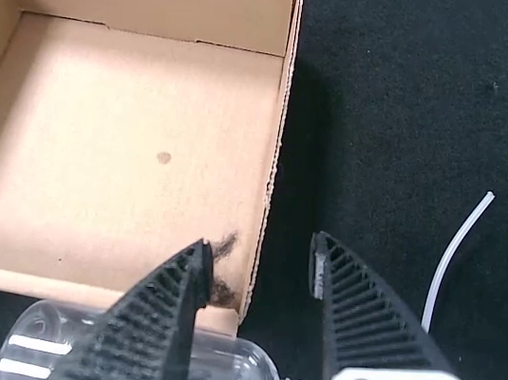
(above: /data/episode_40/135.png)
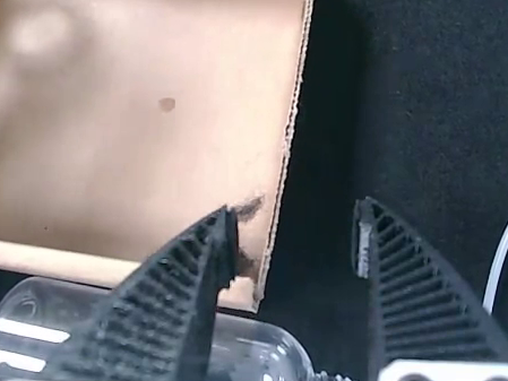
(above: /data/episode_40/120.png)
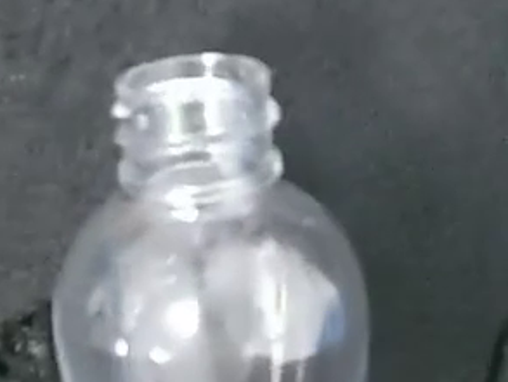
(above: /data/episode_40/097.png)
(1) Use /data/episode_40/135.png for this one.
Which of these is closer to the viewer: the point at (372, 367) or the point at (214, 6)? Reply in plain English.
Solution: The point at (372, 367) sits closer.
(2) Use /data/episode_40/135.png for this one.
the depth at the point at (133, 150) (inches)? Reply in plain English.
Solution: Maybe 8.4 inches.
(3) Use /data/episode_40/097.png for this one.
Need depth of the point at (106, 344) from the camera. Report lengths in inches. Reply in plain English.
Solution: 4.3 inches or so.
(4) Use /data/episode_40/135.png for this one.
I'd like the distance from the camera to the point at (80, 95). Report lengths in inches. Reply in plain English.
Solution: Close to 8.8 inches.
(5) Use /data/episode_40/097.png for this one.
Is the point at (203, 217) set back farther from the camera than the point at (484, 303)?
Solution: No
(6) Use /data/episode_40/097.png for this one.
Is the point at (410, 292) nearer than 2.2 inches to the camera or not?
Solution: No
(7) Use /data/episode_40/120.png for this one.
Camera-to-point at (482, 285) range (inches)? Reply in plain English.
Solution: The point at (482, 285) sits about 7.3 inches away.
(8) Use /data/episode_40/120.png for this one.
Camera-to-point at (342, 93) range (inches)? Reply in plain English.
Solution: That's 8.3 inches.
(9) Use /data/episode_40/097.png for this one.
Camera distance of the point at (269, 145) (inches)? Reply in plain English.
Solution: 4.5 inches from the camera.
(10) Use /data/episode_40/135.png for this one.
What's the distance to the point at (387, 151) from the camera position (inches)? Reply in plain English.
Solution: The point at (387, 151) sits about 8.4 inches away.
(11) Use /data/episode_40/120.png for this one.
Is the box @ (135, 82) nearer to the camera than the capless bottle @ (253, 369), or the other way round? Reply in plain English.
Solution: The capless bottle is closer.
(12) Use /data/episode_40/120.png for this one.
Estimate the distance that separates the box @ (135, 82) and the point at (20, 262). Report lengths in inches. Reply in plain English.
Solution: Estimated: 3.7 inches.
